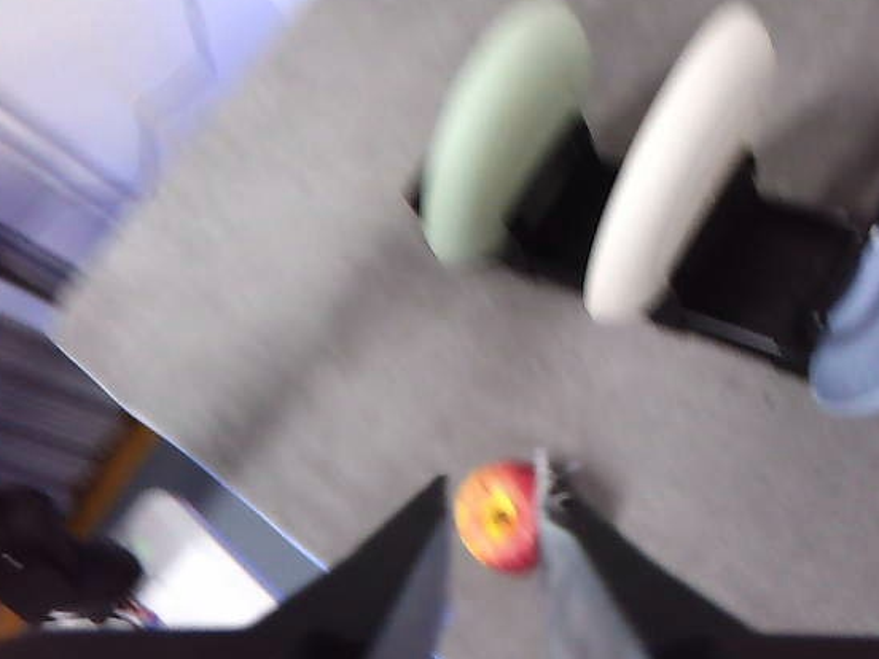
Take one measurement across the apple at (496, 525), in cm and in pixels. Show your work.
Real span ≈ 6.4 cm
Endpoints: (493, 464), (499, 571)
Span in the image = √((499 - 493)² + (571 - 464)²) = 107 px
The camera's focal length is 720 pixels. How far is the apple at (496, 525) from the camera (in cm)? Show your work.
Distance = focal length · real span / span in the image = 720 · 6.4 / 107 = 43.1 cm
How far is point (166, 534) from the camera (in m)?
0.623
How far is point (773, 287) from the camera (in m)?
0.486
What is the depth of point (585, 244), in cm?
57.0
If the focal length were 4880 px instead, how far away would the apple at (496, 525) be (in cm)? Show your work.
Distance = focal length · real span / span in the image = 4880 · 6.4 / 107 = 291.9 cm
